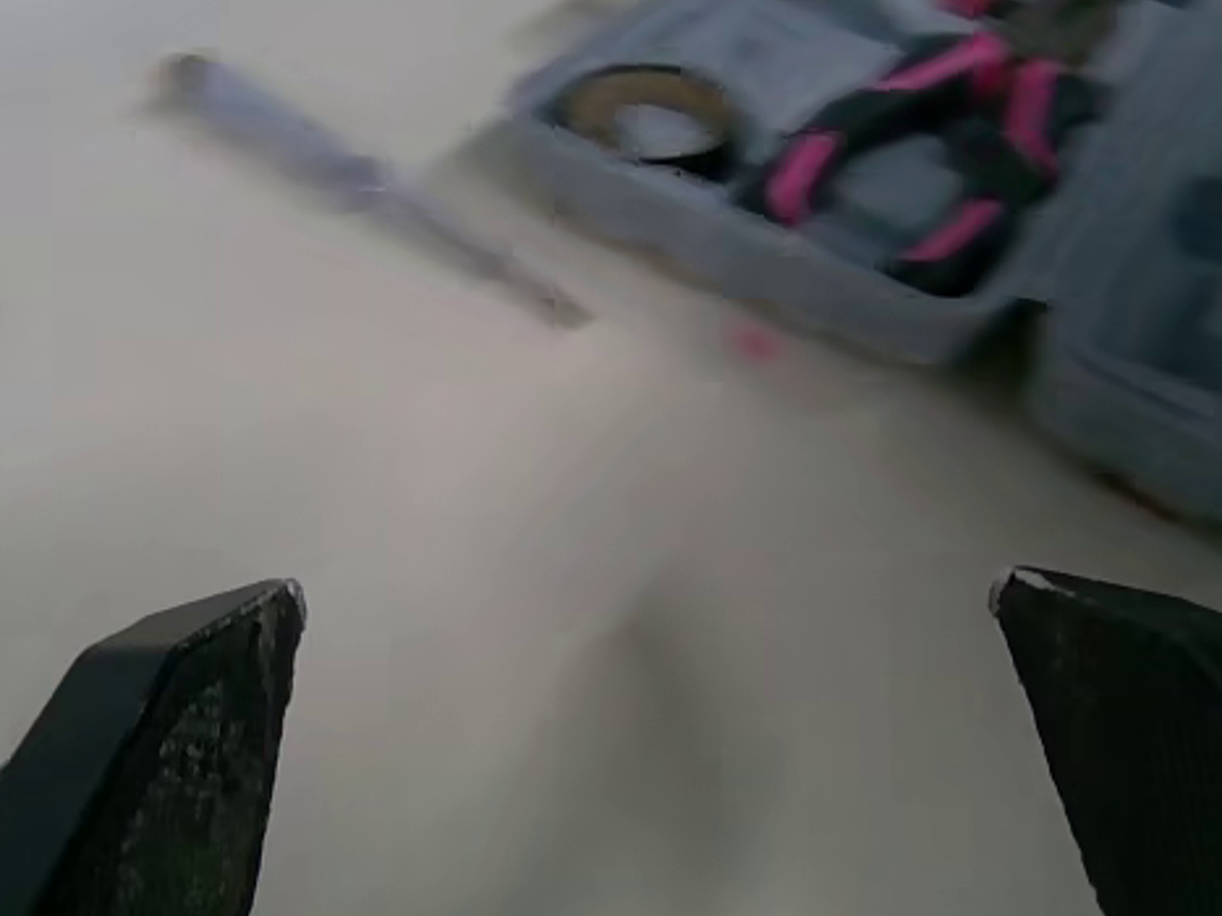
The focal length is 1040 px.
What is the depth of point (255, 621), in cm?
9.0
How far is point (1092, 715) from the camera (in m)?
0.086
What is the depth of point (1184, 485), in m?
0.183
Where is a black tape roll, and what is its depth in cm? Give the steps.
Position in the image: (592, 103)
Opposite edges: (566, 92), (742, 135)
Apparent size = sqrt((742 - 566)**2 + (135 - 92)**2) = 181 px
Actual size ~ 4.4 cm
Depth = focal length * actual size / apparent size = 1040 * 4.4 / 181 = 25.3 cm
